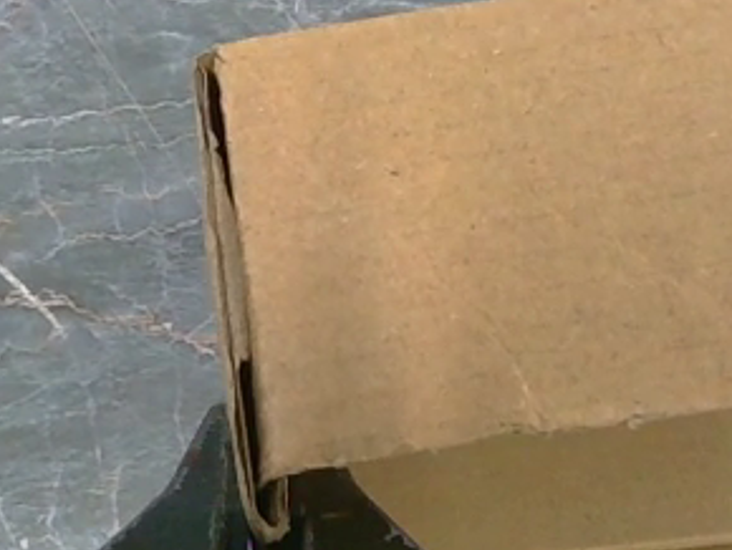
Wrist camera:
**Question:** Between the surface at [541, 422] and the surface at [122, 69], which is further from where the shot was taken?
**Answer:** The surface at [122, 69].

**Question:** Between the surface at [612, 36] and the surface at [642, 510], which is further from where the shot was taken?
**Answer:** The surface at [642, 510].

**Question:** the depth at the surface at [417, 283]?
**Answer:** 9.8 centimeters.

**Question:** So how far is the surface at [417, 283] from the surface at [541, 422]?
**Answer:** 1.8 centimeters.

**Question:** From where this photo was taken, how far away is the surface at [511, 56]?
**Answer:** 10.6 centimeters.

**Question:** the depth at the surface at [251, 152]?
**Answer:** 10.5 centimeters.

